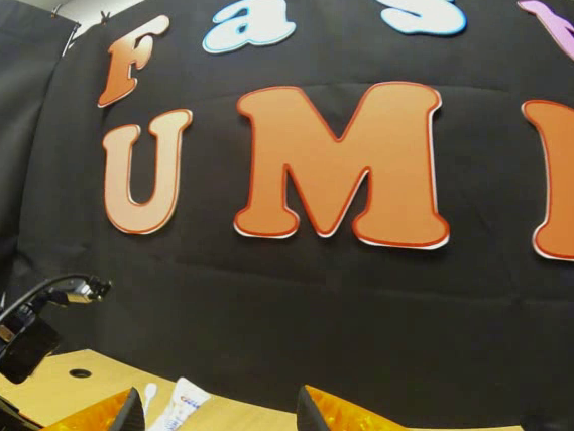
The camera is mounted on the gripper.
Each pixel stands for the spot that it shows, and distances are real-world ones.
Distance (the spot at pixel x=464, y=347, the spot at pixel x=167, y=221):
61.5 centimeters.
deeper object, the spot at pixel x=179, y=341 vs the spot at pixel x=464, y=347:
The spot at pixel x=179, y=341.
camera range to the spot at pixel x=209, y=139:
61.1 centimeters.
